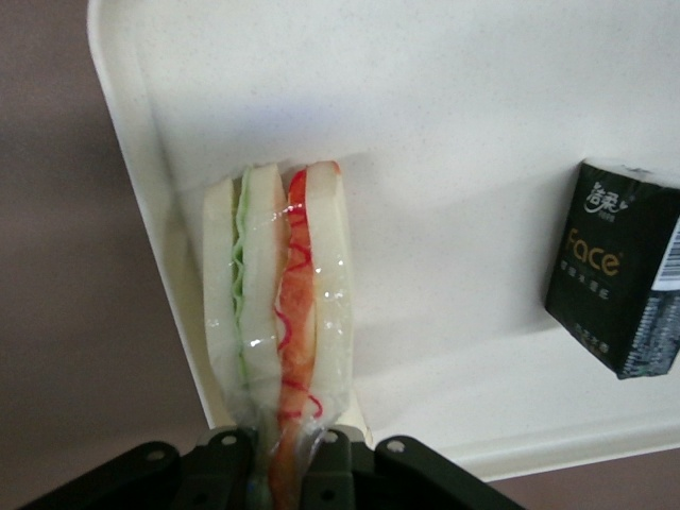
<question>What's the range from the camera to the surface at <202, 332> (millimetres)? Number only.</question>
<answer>182</answer>
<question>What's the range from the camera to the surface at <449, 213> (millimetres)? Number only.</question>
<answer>173</answer>
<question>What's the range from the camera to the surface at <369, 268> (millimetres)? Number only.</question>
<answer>179</answer>
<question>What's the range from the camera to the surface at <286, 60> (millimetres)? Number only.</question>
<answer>144</answer>
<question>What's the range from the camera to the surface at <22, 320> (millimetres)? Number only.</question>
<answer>173</answer>
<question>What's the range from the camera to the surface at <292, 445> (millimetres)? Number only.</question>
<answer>111</answer>
